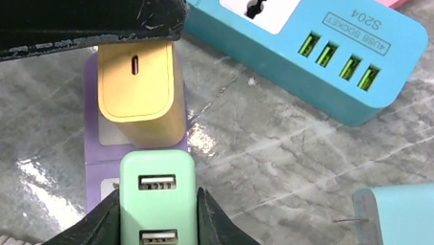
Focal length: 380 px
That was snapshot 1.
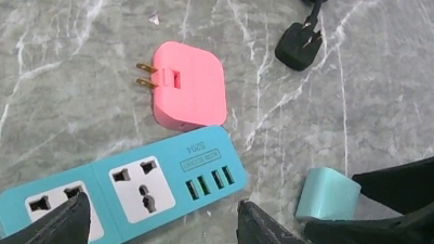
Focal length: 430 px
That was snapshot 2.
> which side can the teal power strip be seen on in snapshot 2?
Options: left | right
left
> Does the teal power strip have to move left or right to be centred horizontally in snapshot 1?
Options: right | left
left
